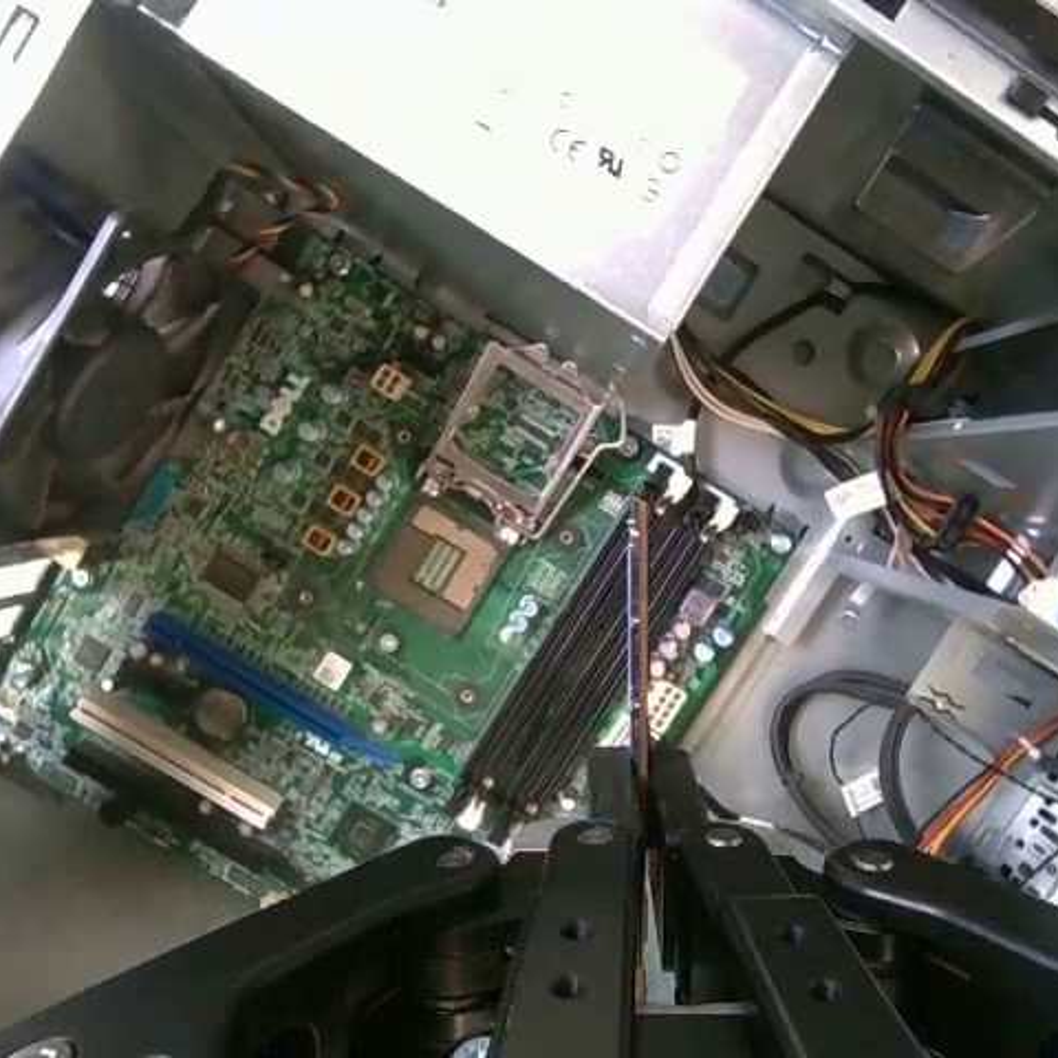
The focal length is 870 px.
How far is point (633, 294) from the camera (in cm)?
19.9
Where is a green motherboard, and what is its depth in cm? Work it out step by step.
Position in the image: (292, 541)
Edge pixels: (171, 848), (467, 332)
Size in pixels = √((467 - 171)² + (848 - 332)²) = 595 px
Physical size ≈ 23.9 cm
Distance = focal length × physical size / size in pixels = 870 × 23.9 / 595 = 34.9 cm
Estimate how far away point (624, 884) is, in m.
0.10
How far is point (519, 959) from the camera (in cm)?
8.6
